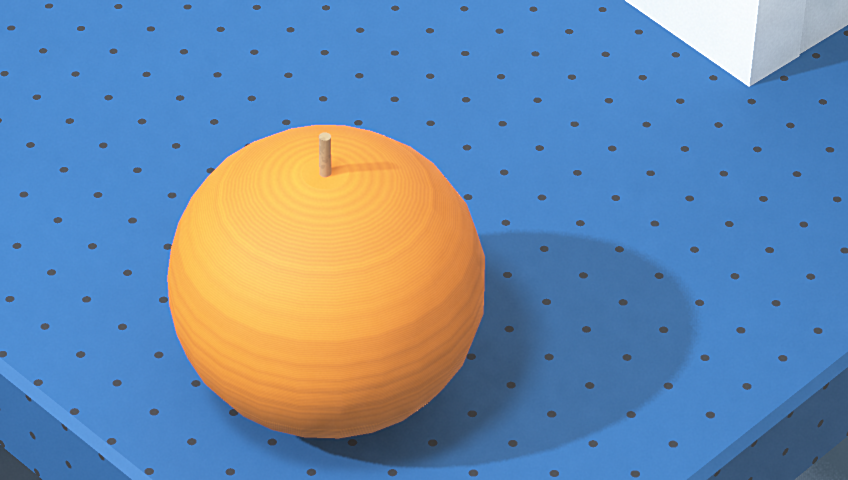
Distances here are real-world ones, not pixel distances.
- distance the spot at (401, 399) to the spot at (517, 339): 2.2 inches
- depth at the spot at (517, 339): 27.0 inches
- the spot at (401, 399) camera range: 25.1 inches
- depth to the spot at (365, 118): 29.1 inches
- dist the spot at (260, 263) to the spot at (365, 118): 4.8 inches
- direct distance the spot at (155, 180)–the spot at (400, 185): 4.2 inches
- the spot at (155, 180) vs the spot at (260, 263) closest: the spot at (260, 263)
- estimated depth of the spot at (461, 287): 25.0 inches
